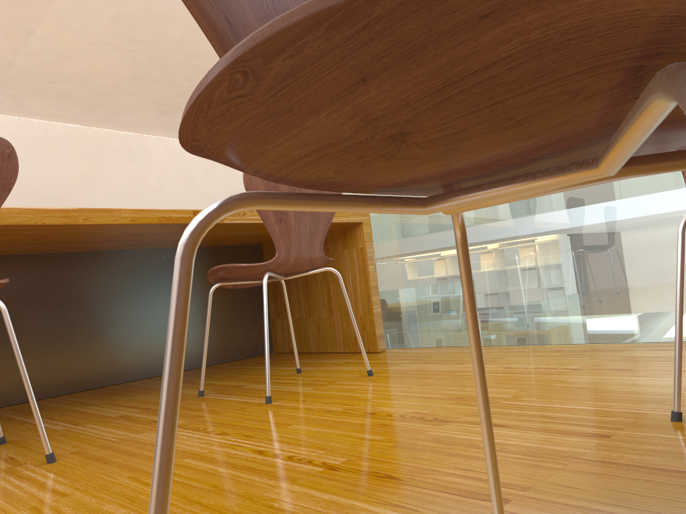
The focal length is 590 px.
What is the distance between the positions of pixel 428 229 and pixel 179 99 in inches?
236

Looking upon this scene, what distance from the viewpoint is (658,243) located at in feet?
6.21

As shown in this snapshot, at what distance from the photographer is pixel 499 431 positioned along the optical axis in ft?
3.54

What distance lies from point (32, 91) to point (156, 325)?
18.2 feet

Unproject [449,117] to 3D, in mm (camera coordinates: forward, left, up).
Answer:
(256, -46, 60)

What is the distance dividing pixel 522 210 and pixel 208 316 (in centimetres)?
119

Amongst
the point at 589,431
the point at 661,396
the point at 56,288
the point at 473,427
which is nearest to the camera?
the point at 589,431

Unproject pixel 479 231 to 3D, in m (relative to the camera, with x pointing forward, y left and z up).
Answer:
(2.30, -0.53, 0.10)

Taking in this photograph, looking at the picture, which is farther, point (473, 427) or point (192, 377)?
point (192, 377)

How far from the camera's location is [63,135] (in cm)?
791

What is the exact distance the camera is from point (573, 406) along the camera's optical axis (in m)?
1.20

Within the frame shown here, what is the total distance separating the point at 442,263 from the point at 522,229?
37 centimetres

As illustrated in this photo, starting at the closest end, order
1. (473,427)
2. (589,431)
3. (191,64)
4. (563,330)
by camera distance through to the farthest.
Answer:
(589,431) < (473,427) < (563,330) < (191,64)

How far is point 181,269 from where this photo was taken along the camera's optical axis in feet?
1.19

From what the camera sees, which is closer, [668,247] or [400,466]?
[400,466]

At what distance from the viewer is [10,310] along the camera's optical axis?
221 centimetres

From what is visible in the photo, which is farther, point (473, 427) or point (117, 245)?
point (117, 245)

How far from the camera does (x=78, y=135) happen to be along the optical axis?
804cm

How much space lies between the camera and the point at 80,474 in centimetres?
112

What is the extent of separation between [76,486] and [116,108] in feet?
24.3

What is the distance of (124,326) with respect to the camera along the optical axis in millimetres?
2507

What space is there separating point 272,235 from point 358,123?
1493mm

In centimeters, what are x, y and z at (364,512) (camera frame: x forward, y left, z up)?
(77, -3, -33)
